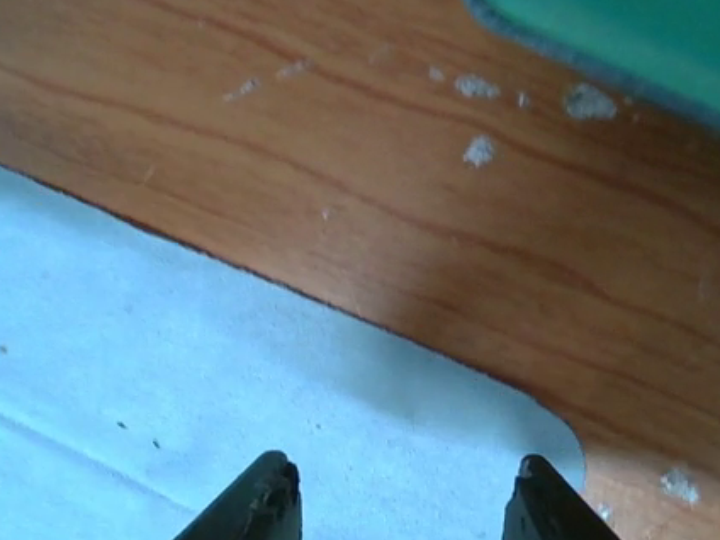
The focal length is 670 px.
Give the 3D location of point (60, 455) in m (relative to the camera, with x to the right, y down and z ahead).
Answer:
(-0.061, 0.038, 0.138)

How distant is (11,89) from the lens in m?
0.118

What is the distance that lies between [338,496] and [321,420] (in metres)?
0.015

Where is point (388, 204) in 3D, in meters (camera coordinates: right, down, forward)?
(0.004, -0.010, 0.102)

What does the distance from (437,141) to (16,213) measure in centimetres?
8.0

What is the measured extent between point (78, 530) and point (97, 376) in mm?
38

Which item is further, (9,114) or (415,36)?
(9,114)

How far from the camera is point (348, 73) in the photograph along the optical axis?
0.099 meters

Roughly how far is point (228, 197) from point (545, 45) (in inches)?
2.29

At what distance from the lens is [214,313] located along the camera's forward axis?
4.62 inches

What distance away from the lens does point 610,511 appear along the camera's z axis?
4.12 inches

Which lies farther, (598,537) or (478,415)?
(478,415)

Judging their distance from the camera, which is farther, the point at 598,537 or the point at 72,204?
the point at 72,204

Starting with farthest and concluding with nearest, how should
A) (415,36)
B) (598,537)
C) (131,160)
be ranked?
(131,160) → (415,36) → (598,537)

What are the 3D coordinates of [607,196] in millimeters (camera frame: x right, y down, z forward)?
(35, -10, 92)

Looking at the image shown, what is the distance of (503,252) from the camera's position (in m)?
0.099

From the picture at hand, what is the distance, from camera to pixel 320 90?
101 mm

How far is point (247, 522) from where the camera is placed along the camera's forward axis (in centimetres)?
7.3

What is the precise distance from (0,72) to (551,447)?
0.113m

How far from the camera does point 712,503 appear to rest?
99 mm

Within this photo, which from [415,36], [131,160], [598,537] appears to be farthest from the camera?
[131,160]

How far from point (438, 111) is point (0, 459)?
0.387ft

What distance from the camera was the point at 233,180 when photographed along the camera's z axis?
11.0cm
